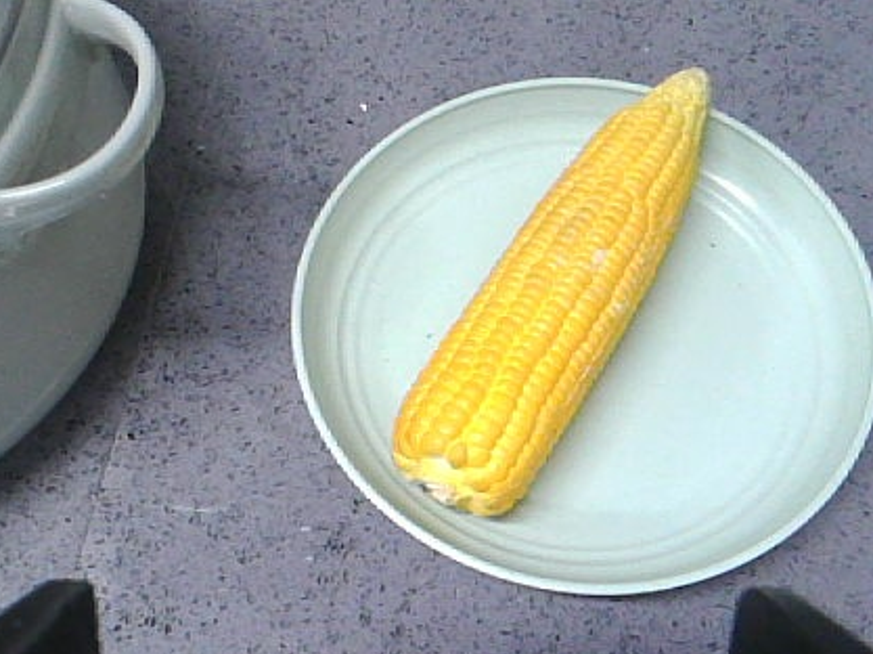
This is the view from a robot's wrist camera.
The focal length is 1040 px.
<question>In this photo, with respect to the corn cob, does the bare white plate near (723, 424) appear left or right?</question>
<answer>Right.</answer>
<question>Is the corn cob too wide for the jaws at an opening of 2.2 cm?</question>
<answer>Yes.</answer>
